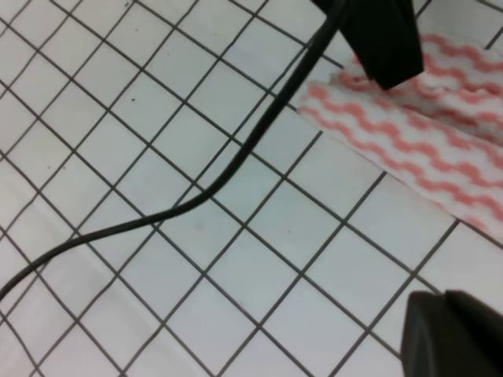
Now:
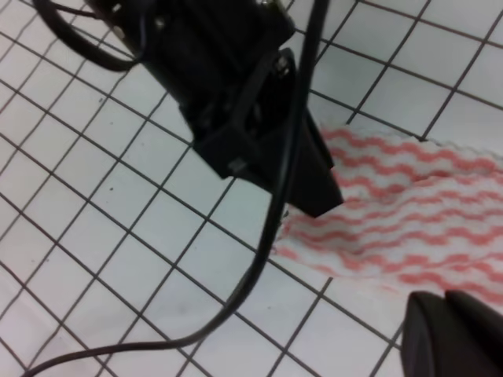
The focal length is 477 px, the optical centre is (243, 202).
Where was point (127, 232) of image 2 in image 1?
[147, 146]
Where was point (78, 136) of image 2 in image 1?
[101, 41]
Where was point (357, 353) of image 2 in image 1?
[377, 282]
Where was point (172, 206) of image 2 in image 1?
[195, 122]
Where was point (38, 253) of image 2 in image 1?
[55, 160]
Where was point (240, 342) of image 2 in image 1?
[257, 263]
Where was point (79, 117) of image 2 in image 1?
[104, 21]
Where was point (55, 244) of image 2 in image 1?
[72, 152]
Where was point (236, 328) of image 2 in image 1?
[254, 249]
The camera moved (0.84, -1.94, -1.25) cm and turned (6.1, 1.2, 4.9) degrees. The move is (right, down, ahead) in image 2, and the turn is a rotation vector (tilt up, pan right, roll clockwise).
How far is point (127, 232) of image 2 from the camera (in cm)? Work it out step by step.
Same point in image 1: (147, 146)
Lens distortion: small
With the camera's turn undone = (147, 146) rotated by (-6.1, -1.2, -4.9) degrees = (135, 206)
Parallax in y = 206 − 232 = -26 px
Pixels from centre = 206 − 202 = 4 px
Depth = (focal length × move down − pixels from centre × move ahead) ÷ parallax = (477 × (-1.94) − 4 × (-1.25)) ÷ (-26) = (-925.38 − (-5)) ÷ (-26) = -920.38 ÷ (-26) = 35.4 cm
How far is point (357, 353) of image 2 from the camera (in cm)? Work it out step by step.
Same point in image 1: (377, 282)
Lens distortion: small
With the camera's turn undone = (377, 282) rotated by (-6.1, -1.2, -4.9) degrees = (378, 323)
Parallax in y = 323 − 353 = -30 px
Pixels from centre = 323 − 202 = 121 px
Depth = (focal length × move down − pixels from centre × move ahead) ÷ parallax = (477 × (-1.94) − 121 × (-1.25)) ÷ (-30) = (-925.38 − (-151.25)) ÷ (-30) = -774.13 ÷ (-30) = 25.8 cm
